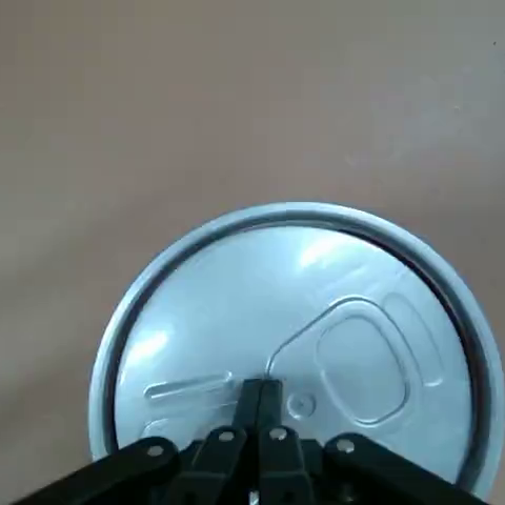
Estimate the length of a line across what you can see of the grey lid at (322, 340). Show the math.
True span ≈ 15.6 cm
Edges: (112, 321), (497, 357)
Apparent span = √((497 - 112)² + (357 - 321)²) = 387 px
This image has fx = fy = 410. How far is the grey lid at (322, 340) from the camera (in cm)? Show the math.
Distance = focal length · true span / apparent span = 410 · 15.6 / 387 = 16.5 cm
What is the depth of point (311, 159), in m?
0.363
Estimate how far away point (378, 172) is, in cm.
36.3
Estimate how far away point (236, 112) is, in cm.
36.4
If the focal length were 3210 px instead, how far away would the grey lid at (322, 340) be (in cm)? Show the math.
Distance = focal length · true span / apparent span = 3210 · 15.6 / 387 = 129.4 cm
